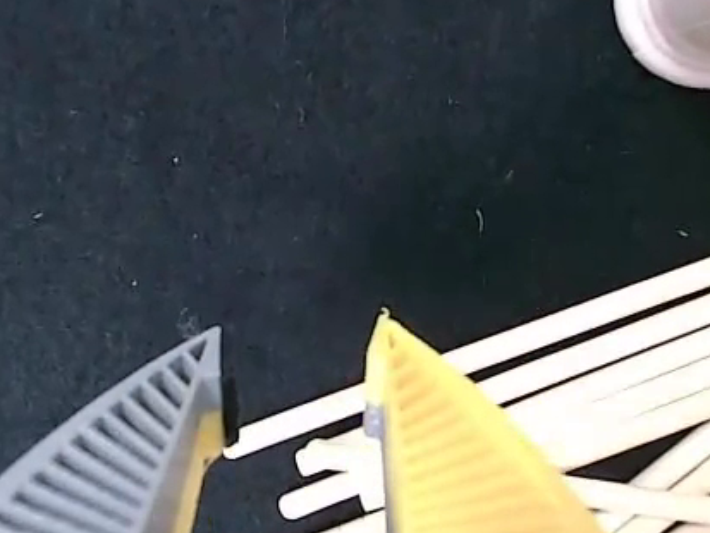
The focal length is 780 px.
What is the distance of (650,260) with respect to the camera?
0.171 m

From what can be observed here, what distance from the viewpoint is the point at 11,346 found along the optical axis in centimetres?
16.4

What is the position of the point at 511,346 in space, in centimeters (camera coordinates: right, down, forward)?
(3.3, 1.7, 17.0)

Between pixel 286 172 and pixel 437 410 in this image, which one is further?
pixel 286 172

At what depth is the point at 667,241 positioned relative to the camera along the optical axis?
17.0cm

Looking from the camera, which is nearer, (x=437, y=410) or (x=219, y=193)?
(x=437, y=410)

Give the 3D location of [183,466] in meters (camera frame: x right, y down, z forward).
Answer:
(-0.024, 0.027, 0.107)

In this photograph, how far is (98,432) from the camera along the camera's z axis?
0.342 ft

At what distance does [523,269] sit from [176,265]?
7.3 cm

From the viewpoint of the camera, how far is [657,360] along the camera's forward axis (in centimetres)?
17.1

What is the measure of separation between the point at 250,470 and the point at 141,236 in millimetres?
56

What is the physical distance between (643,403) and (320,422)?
0.067 metres

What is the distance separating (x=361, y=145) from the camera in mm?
164

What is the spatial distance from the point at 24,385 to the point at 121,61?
0.240 feet

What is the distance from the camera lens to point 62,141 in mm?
159

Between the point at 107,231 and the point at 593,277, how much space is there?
0.338 feet

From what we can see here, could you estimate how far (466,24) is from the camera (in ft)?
0.531

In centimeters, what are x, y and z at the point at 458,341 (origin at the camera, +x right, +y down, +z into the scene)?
(2.2, 1.6, 17.1)

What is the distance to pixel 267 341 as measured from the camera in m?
0.168

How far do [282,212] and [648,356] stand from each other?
82 millimetres

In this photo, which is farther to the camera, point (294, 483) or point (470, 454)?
point (294, 483)
